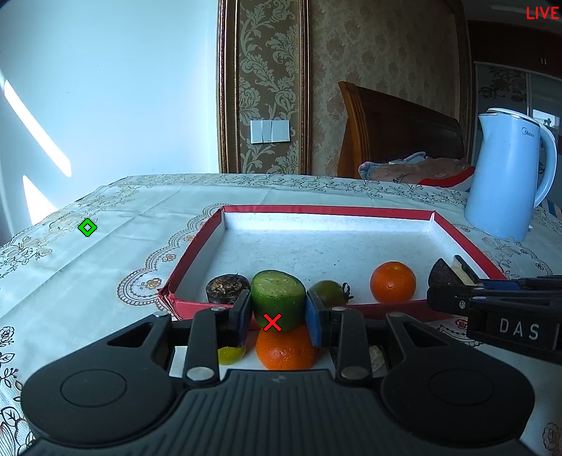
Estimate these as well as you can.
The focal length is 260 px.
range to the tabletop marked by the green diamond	37.5 centimeters
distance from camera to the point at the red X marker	13.9 centimeters
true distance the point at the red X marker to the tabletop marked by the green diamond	41.2 centimeters
